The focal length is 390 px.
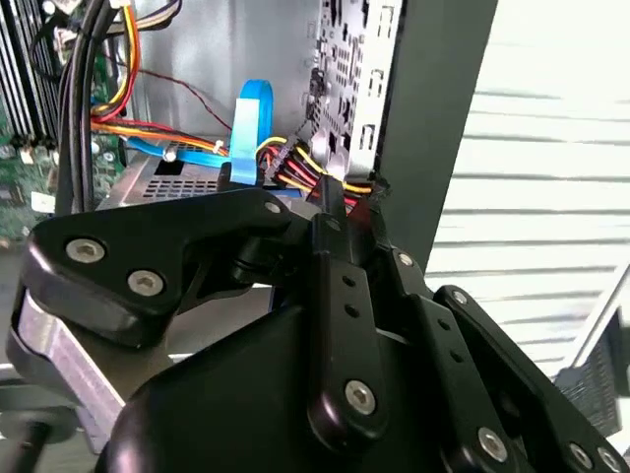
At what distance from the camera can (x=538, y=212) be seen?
414mm

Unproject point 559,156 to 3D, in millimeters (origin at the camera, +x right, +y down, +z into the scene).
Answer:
(242, -77, 380)

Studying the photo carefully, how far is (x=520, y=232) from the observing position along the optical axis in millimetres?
425

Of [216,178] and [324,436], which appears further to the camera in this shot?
[216,178]

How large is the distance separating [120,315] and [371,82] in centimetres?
13.0

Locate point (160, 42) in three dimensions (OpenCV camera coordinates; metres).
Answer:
(-0.111, -0.139, 0.281)

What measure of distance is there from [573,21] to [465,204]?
173 mm

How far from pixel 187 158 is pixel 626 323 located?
0.780 m

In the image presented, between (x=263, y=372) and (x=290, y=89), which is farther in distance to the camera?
(x=290, y=89)

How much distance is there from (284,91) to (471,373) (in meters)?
0.277

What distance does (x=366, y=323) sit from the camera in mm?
82

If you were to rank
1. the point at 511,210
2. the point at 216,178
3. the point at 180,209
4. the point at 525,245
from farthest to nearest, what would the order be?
1. the point at 525,245
2. the point at 511,210
3. the point at 216,178
4. the point at 180,209

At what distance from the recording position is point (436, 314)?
0.096 m

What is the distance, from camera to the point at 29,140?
0.274 meters

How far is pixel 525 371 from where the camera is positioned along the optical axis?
3.74 inches

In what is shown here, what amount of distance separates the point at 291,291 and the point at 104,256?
5.2 cm

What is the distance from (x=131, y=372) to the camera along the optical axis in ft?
0.216

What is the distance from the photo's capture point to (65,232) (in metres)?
0.071

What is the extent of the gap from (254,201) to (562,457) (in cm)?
9.1

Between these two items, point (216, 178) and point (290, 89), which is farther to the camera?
point (290, 89)

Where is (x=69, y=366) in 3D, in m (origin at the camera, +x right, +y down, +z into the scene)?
(-0.044, 0.024, 0.069)

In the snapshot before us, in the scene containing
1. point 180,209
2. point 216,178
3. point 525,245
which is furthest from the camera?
point 525,245

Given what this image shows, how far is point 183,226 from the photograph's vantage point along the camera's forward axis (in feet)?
0.288
